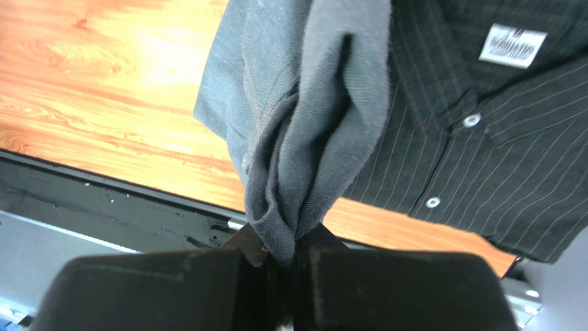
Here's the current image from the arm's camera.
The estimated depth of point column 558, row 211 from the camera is 251mm.
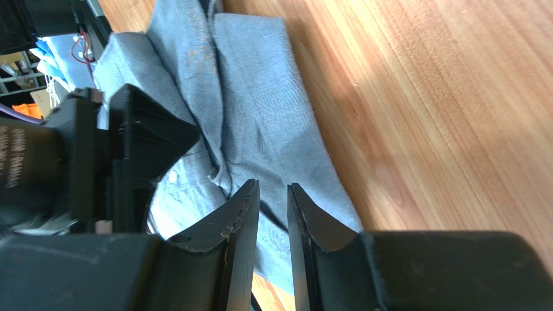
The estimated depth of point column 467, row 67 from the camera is 94mm.
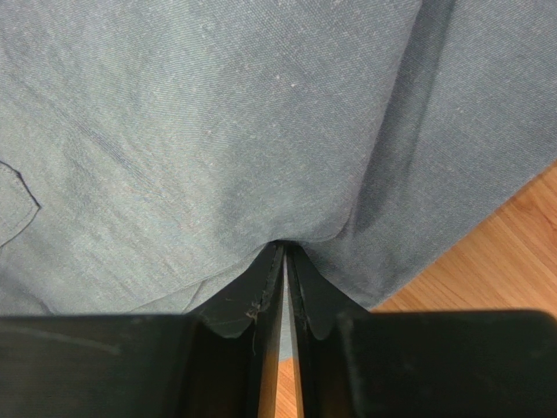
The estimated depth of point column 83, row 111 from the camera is 154mm.
